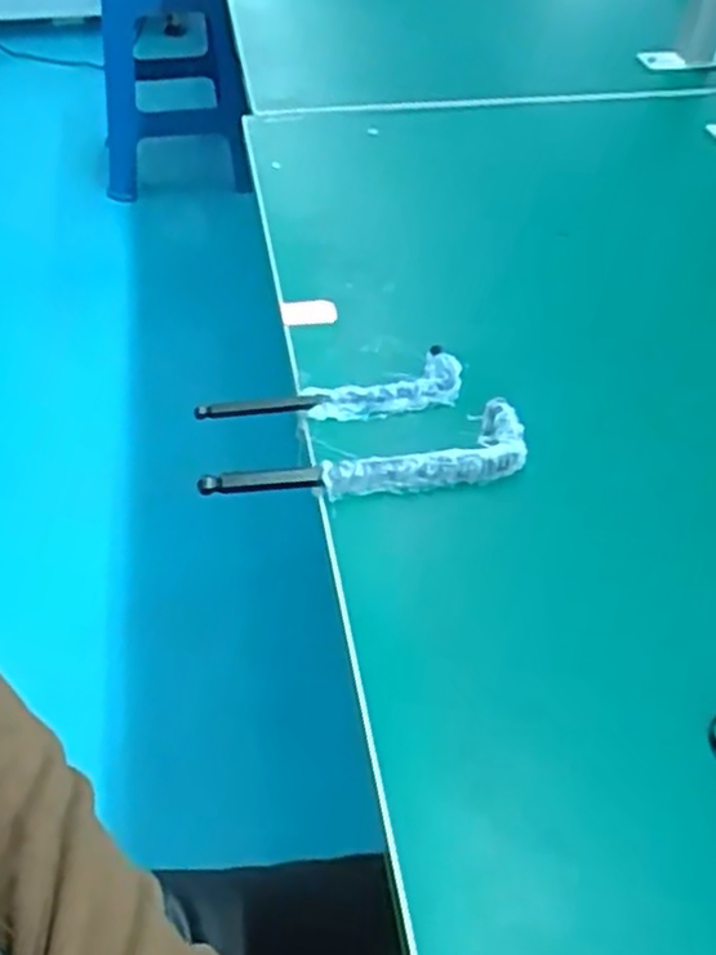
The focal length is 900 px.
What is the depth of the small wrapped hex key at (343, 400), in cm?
52.5
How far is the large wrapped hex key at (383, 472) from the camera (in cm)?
48.1
